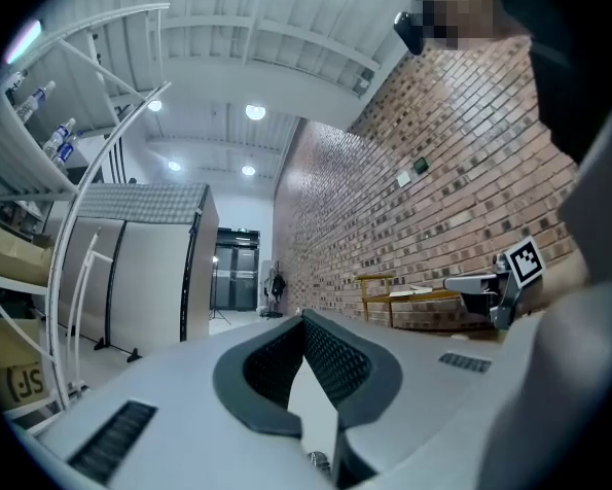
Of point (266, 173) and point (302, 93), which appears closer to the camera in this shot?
point (302, 93)

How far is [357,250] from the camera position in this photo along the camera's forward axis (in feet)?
4.68

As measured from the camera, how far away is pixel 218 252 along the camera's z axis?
18.413ft

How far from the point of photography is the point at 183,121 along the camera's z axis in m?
3.54

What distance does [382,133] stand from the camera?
110.5 centimetres

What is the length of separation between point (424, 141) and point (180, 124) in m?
6.87

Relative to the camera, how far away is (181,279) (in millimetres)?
1114

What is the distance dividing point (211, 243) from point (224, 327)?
1819mm

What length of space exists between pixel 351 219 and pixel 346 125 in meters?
1.18

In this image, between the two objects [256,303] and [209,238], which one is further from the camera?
[256,303]

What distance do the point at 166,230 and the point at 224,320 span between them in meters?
2.93

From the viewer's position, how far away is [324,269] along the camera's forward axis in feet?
6.56

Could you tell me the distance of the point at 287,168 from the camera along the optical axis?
4.72 metres

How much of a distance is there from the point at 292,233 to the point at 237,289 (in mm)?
3638

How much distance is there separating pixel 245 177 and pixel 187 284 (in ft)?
22.36

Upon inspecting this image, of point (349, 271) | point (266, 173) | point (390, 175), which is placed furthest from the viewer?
point (266, 173)

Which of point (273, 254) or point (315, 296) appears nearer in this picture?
point (315, 296)

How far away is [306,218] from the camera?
2.78m

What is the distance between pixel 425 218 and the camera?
2.686ft

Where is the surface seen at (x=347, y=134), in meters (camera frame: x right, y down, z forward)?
(0.515, -1.347, 1.612)

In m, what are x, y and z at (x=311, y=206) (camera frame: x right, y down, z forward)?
(0.090, -0.656, 2.579)

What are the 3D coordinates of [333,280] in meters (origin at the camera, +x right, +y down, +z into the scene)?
(0.322, 0.413, 1.770)

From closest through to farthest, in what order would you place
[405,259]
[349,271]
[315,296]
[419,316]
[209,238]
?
[419,316]
[405,259]
[349,271]
[209,238]
[315,296]
